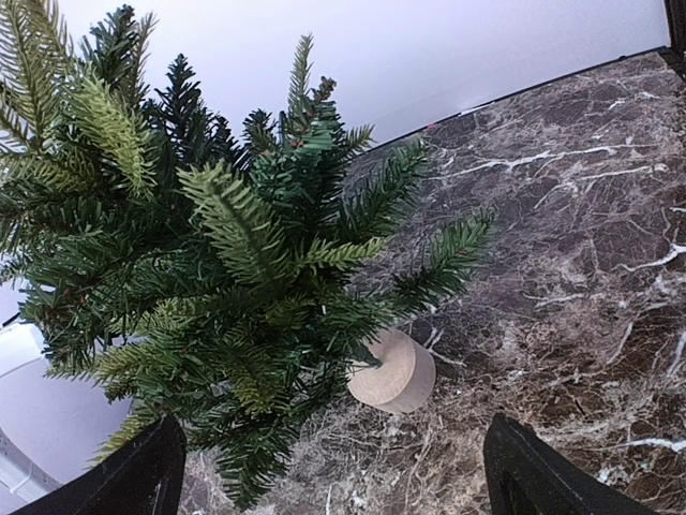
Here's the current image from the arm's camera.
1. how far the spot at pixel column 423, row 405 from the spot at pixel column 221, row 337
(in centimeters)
~23.7 centimeters
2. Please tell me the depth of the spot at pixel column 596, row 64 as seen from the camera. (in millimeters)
~417 millimeters
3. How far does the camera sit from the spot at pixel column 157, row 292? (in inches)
~6.1 inches
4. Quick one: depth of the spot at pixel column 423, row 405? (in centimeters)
~33.0 centimeters
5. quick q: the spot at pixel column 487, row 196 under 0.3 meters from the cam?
nope
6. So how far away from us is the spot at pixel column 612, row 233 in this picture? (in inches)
~11.3 inches
